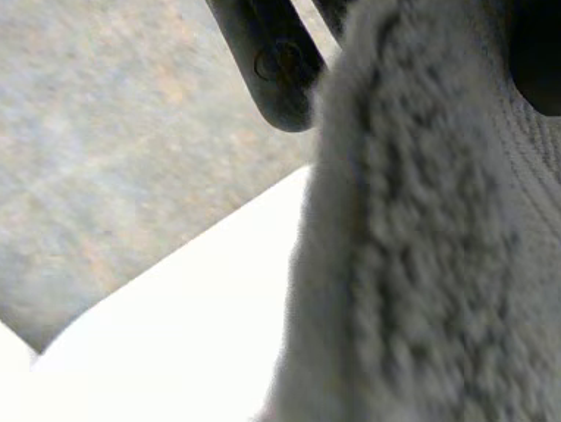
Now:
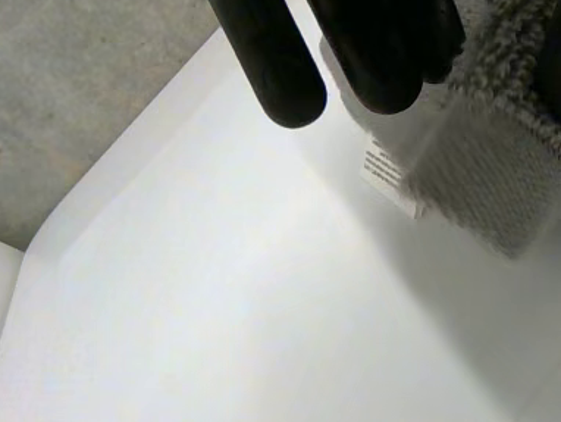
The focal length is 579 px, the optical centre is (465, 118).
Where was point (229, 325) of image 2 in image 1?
out of view
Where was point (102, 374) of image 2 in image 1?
out of view
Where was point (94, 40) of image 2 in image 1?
[169, 176]
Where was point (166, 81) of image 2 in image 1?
[216, 221]
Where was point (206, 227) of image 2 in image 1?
[236, 416]
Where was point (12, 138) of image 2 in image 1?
[69, 246]
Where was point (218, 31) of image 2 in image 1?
[274, 188]
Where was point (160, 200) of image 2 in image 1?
[194, 362]
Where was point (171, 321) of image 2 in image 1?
out of view
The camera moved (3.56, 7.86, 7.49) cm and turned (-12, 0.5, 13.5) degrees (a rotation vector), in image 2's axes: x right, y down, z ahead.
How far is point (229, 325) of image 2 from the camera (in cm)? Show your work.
In image 1: out of view, so can't triangulate
Estimated depth ≈ 25.1 cm
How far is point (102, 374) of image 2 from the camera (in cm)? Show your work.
In image 1: out of view, so can't triangulate
Estimated depth ≈ 29.7 cm
